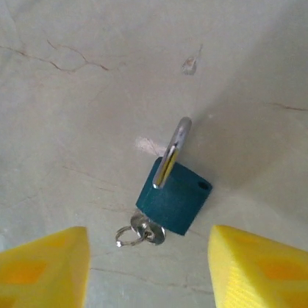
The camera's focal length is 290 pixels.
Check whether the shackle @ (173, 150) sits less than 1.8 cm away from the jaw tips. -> No
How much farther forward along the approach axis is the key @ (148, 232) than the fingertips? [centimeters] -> The key @ (148, 232): 3 cm.
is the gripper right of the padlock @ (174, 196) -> No
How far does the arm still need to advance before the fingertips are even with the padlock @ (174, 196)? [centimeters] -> About 2 cm.
